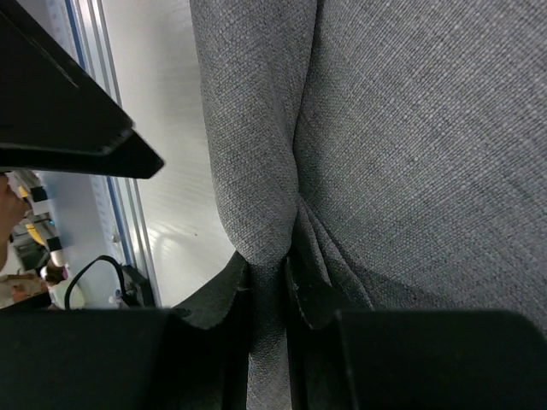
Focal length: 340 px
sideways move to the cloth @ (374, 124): 3.4 cm right
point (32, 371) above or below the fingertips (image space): below
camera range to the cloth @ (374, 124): 10.3 cm
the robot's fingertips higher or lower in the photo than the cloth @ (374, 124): lower
